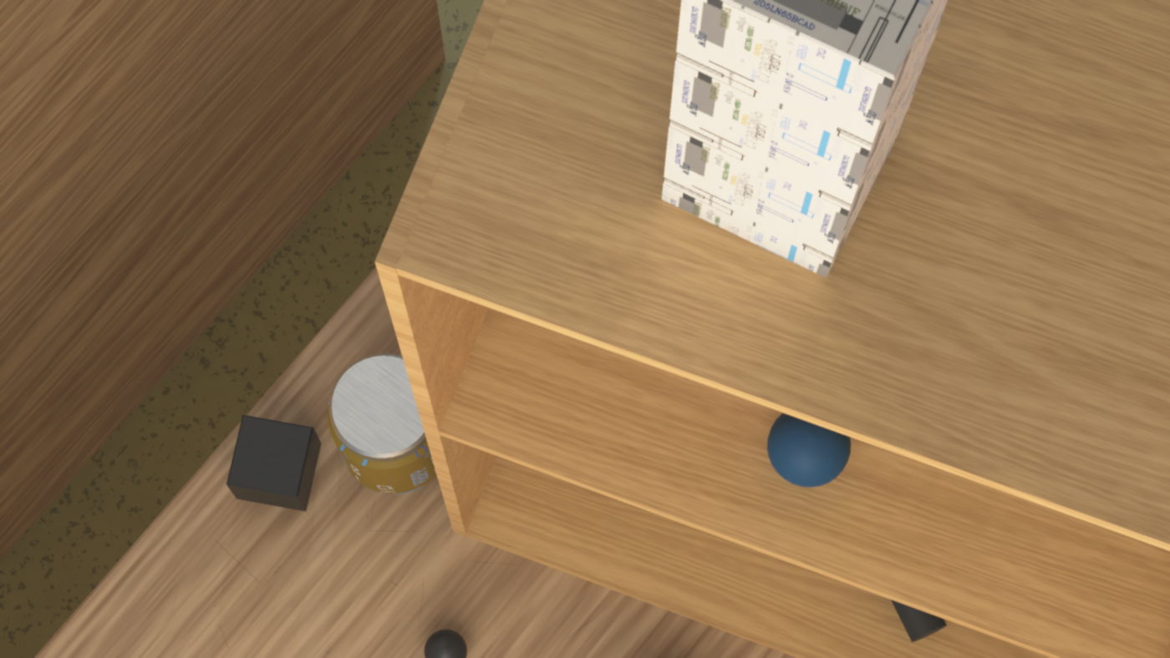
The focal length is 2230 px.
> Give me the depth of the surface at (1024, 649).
141cm.
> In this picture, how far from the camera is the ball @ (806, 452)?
112cm.
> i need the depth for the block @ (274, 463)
141cm.
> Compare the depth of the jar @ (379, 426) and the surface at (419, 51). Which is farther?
The surface at (419, 51).
